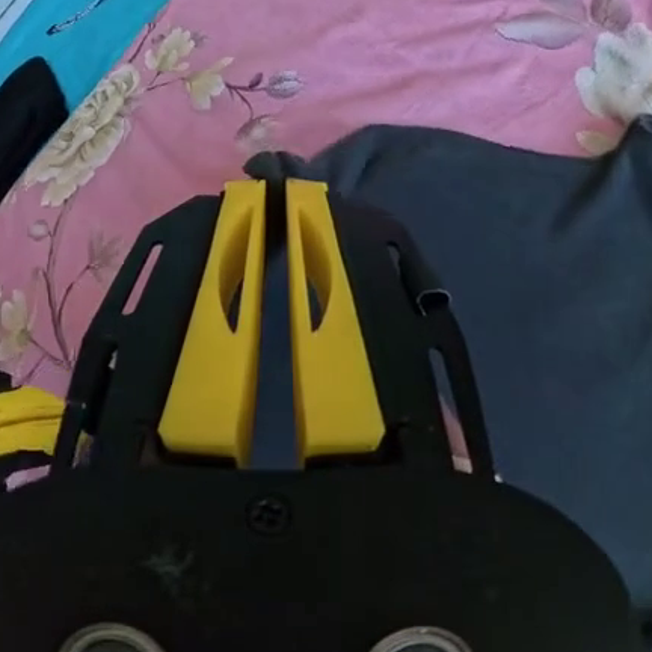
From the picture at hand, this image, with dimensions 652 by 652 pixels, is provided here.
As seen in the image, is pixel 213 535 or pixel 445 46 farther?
pixel 445 46

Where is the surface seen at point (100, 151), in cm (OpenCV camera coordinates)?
(-20.7, -14.9, 32.4)

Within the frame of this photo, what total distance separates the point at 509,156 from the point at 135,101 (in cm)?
32.5

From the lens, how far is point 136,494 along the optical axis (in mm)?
53

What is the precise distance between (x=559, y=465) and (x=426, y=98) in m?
0.20

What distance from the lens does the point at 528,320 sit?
0.603ft

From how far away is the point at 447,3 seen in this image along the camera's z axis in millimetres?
206

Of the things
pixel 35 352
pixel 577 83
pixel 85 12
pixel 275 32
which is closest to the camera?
pixel 577 83

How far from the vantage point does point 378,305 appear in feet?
0.28

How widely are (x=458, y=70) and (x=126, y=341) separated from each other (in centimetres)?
22.6

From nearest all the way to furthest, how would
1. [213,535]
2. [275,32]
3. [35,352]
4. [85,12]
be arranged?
[213,535] < [275,32] < [35,352] < [85,12]

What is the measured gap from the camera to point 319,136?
235 millimetres

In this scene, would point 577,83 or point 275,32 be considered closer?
point 577,83

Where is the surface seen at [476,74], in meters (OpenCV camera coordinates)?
(0.089, -0.133, 0.200)

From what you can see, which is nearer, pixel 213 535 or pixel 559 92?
pixel 213 535

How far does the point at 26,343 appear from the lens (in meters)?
0.31

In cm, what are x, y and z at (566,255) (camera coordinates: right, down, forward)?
(11.1, -2.5, 17.8)

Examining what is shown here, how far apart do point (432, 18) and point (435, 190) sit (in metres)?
0.12

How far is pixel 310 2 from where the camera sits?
0.25 m

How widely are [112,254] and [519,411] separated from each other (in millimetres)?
281

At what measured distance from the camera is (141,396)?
68mm

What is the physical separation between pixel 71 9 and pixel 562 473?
2.577 feet

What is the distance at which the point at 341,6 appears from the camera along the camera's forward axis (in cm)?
23.7
